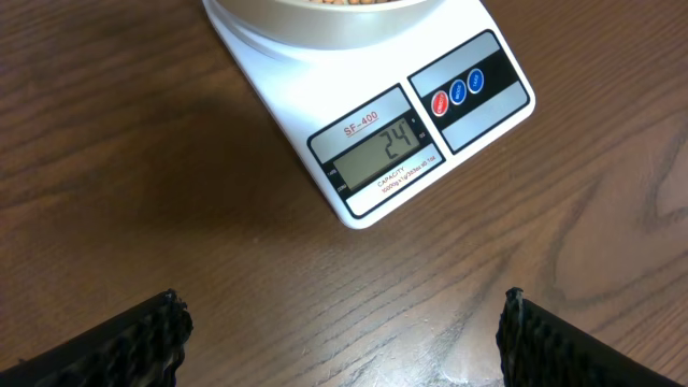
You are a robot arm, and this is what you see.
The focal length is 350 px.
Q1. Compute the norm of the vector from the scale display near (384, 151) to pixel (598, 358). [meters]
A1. about 0.154 m

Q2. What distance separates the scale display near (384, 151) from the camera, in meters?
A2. about 0.206 m

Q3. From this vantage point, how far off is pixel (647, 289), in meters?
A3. about 0.241 m

